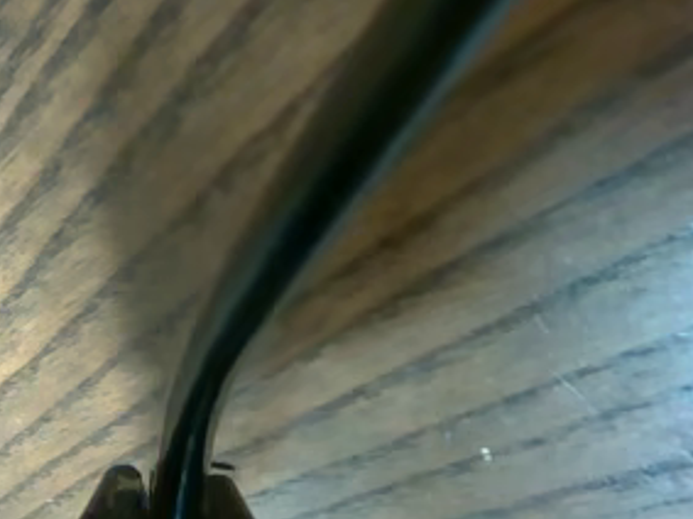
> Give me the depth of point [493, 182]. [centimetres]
About 8cm.
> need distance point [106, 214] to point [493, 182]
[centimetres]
About 5cm.
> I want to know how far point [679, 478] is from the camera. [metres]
About 0.09m.
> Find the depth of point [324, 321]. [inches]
About 4in.
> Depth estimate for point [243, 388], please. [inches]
About 4in.
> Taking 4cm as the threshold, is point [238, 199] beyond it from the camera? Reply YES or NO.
YES.
